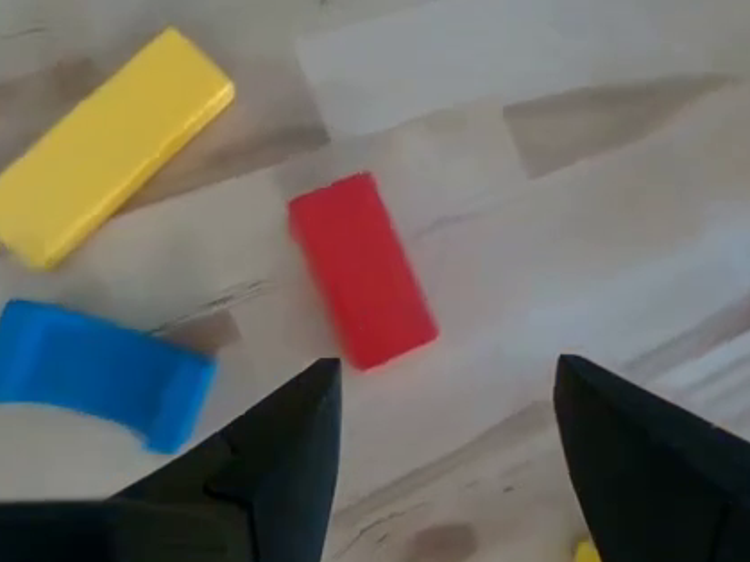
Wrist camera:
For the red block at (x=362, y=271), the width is 3.0 centimetres.
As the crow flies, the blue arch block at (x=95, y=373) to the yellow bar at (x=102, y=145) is 7.4 centimetres.
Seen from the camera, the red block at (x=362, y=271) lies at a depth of 19.0 centimetres.
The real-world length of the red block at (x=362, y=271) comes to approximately 6.0 centimetres.
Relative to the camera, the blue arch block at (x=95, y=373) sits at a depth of 18.5 centimetres.
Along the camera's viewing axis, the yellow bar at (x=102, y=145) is 19.0 centimetres out.
